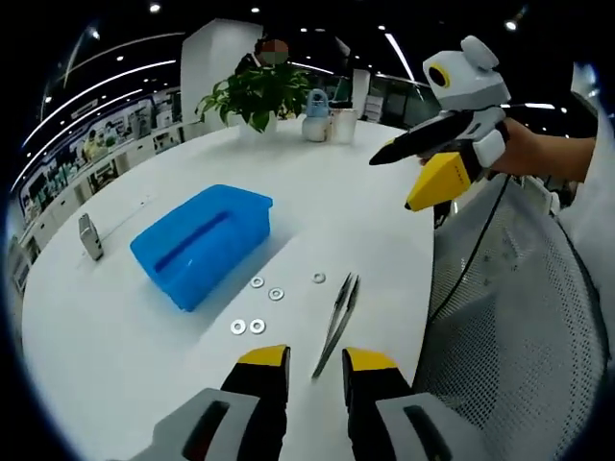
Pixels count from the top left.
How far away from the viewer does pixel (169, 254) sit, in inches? Roughly 8.8 inches.
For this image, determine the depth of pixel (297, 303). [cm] The depth is 20.5 centimeters.
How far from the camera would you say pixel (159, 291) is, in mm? The depth is 193 millimeters.
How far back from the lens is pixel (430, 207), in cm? 37.5 centimeters from the camera.
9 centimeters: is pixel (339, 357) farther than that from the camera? yes
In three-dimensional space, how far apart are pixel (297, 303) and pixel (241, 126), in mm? Straight line: 699 millimeters.
